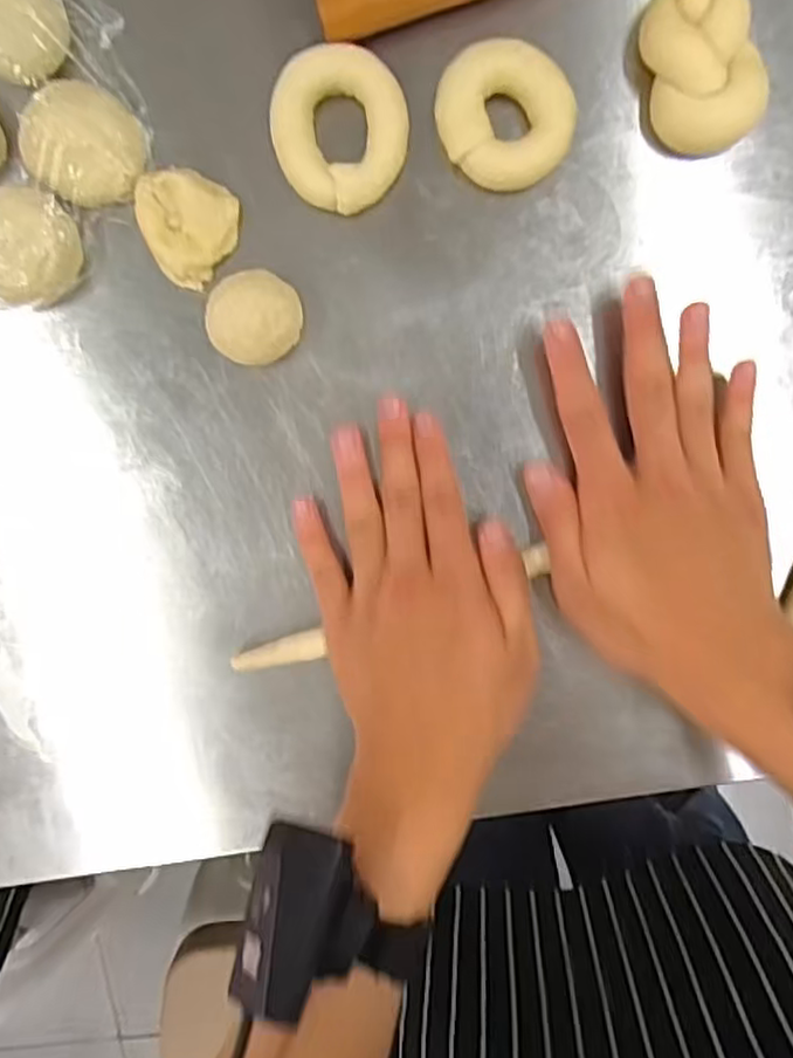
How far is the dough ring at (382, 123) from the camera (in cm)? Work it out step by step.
Endpoints: (343, 43), (344, 216)
Real size ≈ 8.4 cm
Size in pixels = √((344 - 343)² + (216 - 43)²) = 173 px
Focal length ≈ 750 px
Distance = focal length × real size / size in pixels = 750 × 8.4 / 173 = 36.4 cm
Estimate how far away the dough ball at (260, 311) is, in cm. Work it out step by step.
Endpoints: (204, 317), (304, 317)
Real size ≈ 4.9 cm
Size in pixels = 304 - 204 = 100 px
Distance = focal length × real size / size in pixels = 750 × 4.9 / 100 = 36.8 cm
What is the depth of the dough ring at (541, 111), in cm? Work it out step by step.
Endpoints: (504, 38), (504, 192)
Real size ≈ 7.4 cm
Size in pixels = 192 - 38 = 154 px
Distance = focal length × real size / size in pixels = 750 × 7.4 / 154 = 36.0 cm
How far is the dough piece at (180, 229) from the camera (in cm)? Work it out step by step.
Endpoints: (188, 169), (189, 290)
Real size ≈ 6.0 cm
Size in pixels = √((189 - 188)² + (290 - 169)²) = 121 px
Distance = focal length × real size / size in pixels = 750 × 6.0 / 121 = 37.2 cm
